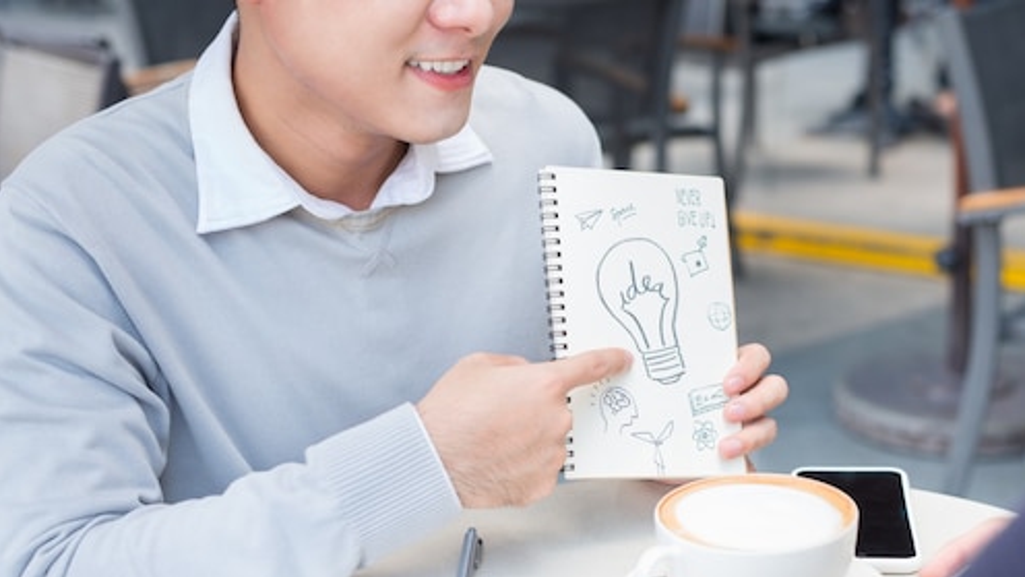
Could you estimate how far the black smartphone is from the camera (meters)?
1.48m.

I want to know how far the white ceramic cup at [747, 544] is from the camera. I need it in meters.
Its depth is about 1.31m.

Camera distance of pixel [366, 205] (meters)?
1.65m, roughly.

